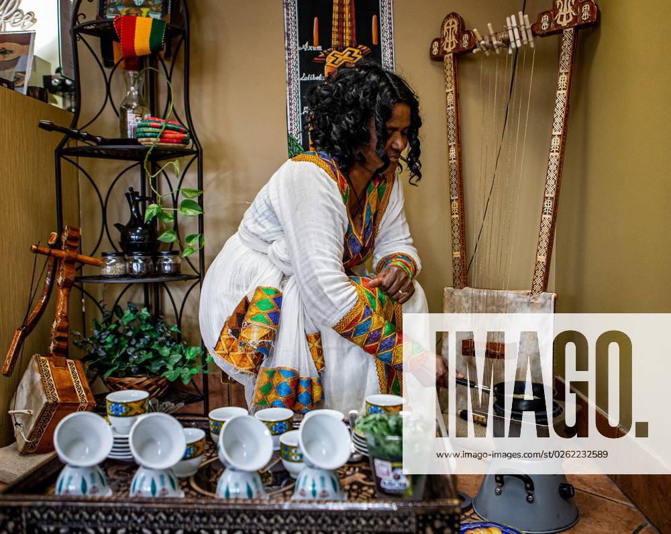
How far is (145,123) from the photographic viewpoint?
2.16 m

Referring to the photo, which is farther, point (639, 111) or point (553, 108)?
point (553, 108)

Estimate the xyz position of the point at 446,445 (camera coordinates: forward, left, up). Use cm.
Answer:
(116, -23, -37)

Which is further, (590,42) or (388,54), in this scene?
(388,54)

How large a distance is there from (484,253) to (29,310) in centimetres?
196

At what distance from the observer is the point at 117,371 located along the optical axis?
2217mm

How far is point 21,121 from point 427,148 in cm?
171

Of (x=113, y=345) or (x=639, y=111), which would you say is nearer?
(x=639, y=111)

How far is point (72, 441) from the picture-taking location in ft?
3.50

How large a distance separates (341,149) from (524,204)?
1.17 meters

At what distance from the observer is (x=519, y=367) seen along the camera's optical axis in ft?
7.43

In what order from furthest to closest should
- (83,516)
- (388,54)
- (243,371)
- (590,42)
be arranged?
(388,54) → (590,42) → (243,371) → (83,516)

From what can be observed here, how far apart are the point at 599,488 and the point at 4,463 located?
2.01m

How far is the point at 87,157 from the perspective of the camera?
2623 mm

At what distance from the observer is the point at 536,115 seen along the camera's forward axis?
256cm

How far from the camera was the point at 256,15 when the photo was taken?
2.59 m

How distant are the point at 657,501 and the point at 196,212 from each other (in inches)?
71.2

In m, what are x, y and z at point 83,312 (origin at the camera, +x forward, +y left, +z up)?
(2.62, 1.17, -0.21)

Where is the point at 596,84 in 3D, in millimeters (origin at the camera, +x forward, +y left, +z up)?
(2105, -975, 684)

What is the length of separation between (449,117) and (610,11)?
0.70 metres

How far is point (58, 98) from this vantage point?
8.68 ft

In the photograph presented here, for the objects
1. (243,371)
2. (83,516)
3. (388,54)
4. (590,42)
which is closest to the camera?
(83,516)

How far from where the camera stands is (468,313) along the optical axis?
93.7 inches
